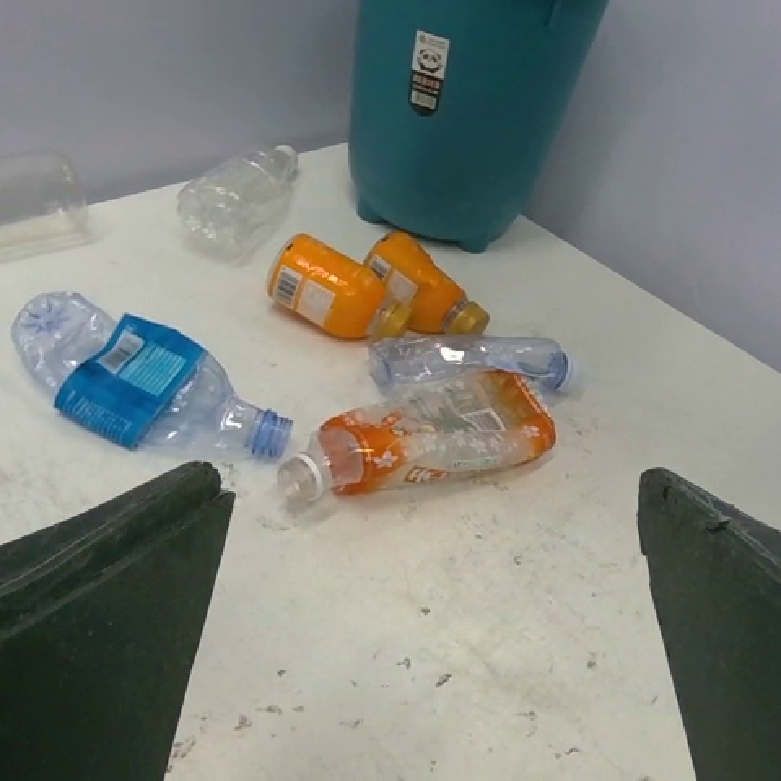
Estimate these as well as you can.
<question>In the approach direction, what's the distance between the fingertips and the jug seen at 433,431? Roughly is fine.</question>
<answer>about 20cm</answer>
